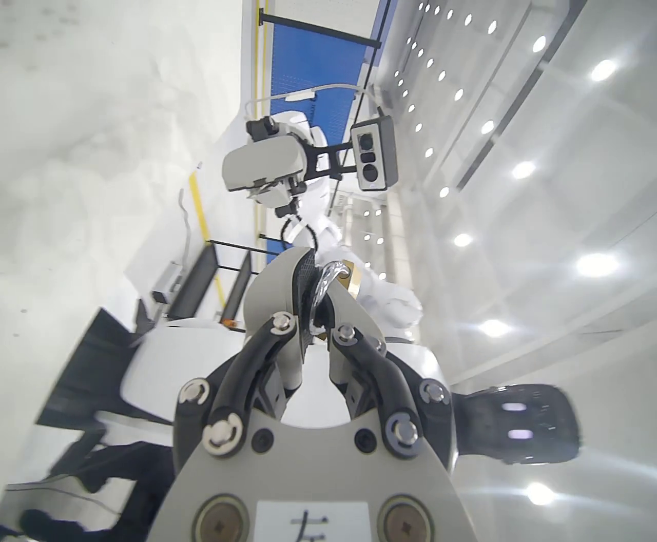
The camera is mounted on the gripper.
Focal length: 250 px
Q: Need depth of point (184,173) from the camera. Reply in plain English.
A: Looking through the camera, point (184,173) is about 0.4 m away.
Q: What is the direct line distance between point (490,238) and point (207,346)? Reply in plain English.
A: As the crow flies, point (490,238) to point (207,346) is 4.1 m.
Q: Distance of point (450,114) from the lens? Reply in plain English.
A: The estimated depth of point (450,114) from the camera is 4.4 m.
